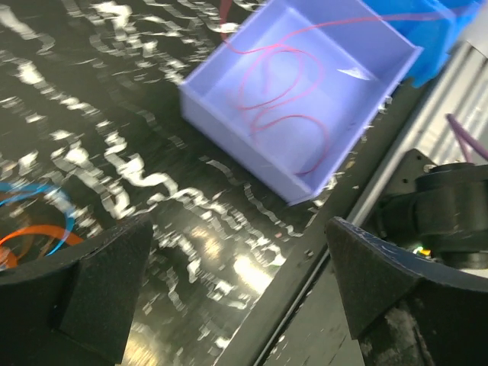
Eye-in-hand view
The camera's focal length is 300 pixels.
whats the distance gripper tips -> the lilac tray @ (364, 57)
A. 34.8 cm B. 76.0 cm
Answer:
A.
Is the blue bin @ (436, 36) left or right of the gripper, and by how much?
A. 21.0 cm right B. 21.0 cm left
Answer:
A.
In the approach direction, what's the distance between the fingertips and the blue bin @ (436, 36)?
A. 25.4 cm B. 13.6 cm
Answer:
A.
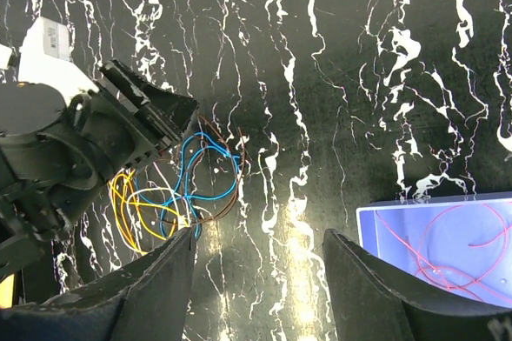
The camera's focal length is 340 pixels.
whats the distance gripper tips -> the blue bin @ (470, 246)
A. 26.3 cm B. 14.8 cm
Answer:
A.
